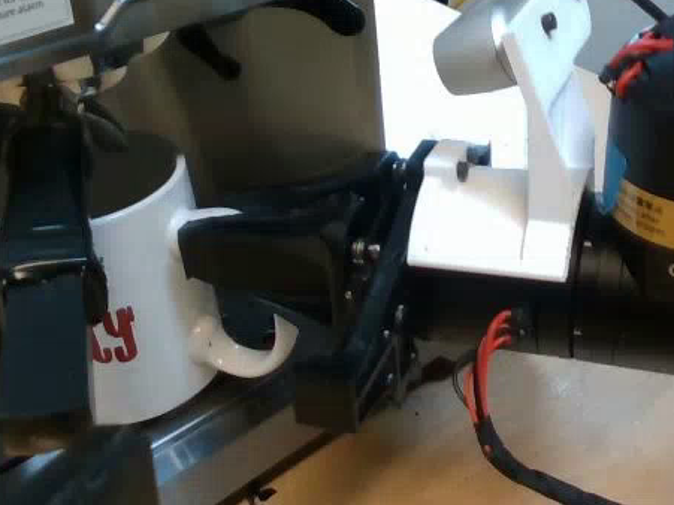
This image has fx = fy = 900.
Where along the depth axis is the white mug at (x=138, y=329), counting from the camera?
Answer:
36.0 centimetres
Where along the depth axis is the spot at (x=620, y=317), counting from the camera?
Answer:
27.0 centimetres
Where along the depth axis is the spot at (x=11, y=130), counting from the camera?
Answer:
29.4 centimetres
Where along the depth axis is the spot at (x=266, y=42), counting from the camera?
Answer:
45.2 centimetres
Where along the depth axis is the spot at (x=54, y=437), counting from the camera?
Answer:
21.1 centimetres
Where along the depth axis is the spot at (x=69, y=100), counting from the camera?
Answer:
30.9 centimetres
